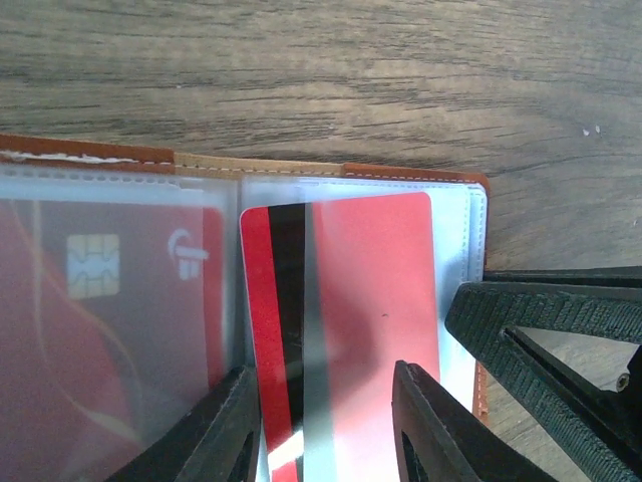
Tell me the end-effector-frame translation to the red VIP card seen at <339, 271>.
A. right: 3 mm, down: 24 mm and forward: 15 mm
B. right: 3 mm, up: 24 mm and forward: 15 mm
B
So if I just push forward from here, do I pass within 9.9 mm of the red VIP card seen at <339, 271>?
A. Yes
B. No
B
